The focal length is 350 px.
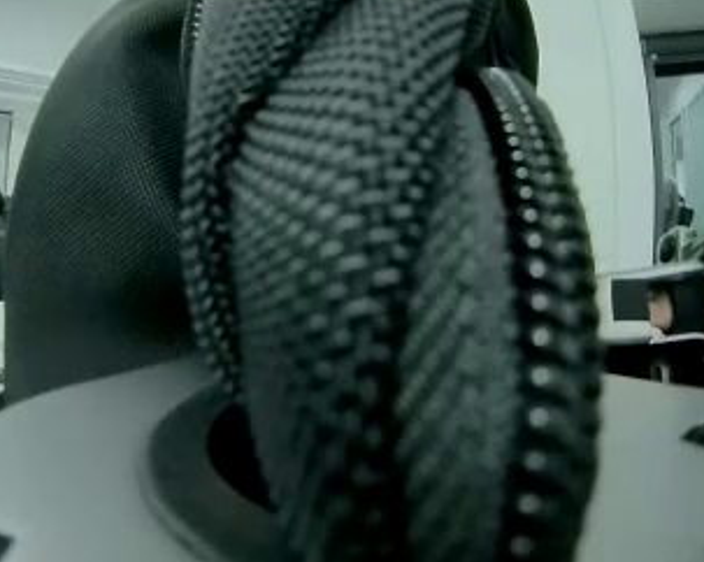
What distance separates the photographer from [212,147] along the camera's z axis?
0.064 meters

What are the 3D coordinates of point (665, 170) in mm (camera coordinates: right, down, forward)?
(1007, -270, 870)

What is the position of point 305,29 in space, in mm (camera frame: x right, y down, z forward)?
(-10, -49, 57)

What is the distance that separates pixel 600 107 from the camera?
77.5 cm

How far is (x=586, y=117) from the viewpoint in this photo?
805mm

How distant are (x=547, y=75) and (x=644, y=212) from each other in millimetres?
483

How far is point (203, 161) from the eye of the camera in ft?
0.212

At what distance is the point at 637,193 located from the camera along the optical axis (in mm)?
774

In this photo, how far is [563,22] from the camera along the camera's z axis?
0.752m

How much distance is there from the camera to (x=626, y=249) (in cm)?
83.0

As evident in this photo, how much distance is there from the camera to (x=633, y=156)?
75.6 cm

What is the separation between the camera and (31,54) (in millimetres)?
1881

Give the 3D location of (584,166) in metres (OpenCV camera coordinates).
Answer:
(0.658, -0.281, 0.845)
